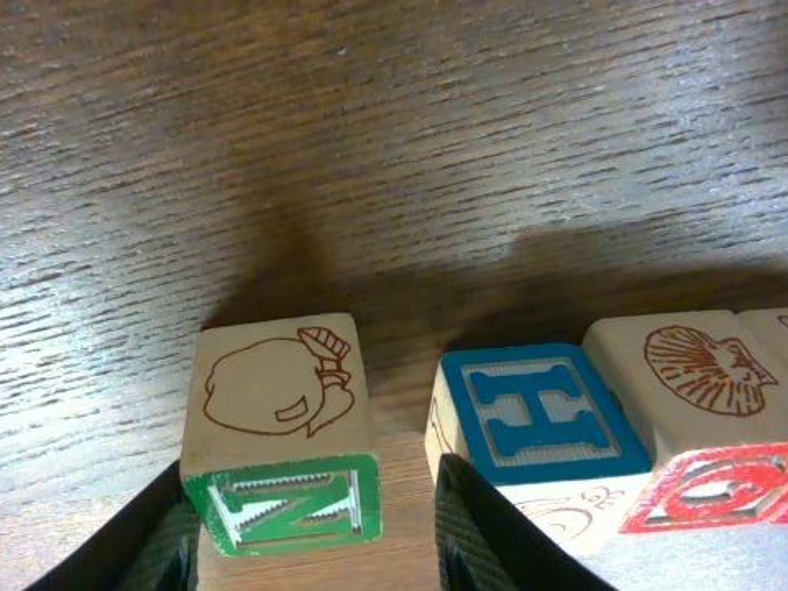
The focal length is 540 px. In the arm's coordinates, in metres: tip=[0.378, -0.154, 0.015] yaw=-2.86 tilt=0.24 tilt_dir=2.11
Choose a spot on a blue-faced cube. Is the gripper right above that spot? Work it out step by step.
Blue-faced cube: pixel (526, 412)
Going straight down, the gripper lands at: (315, 485)
Gap right in the picture ≈ 0.037 m
Gap up in the picture ≈ 0.010 m
Picture right, in the arm's axes = (cos(yaw), sin(yaw)) = (cos(-2.86), sin(-2.86)) = (-0.961, -0.278)
Picture up, in the arm's axes = (-sin(yaw), cos(yaw)) = (0.278, -0.961)
Move = gap right * picture right + gap up * picture up = 0.037 * (-0.961, -0.278) + 0.010 * (0.278, -0.961) = (-0.033, -0.020) m
Target = tip + move = (0.378, -0.154) + (-0.033, -0.020) = (0.345, -0.174) m
Distance to move = sqrt((-0.033)^2 + (-0.020)^2) = 0.039 m
Lined up (within 0.02 m)? 0.039 >= 0.02, so no
